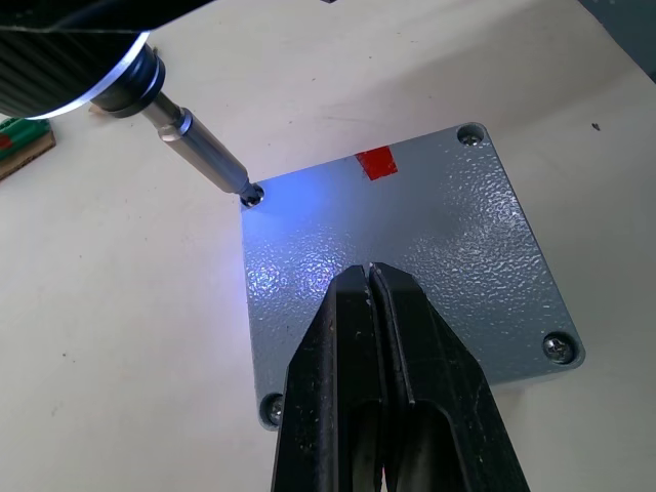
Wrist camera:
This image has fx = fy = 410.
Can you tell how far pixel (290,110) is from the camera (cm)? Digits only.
20.6
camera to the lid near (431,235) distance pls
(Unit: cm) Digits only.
10.6
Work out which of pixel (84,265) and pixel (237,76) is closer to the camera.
pixel (84,265)
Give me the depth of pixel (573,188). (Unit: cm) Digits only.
16.0
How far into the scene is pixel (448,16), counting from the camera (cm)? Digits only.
21.4
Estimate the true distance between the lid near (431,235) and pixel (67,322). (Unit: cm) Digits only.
16.5
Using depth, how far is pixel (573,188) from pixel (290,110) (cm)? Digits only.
13.4
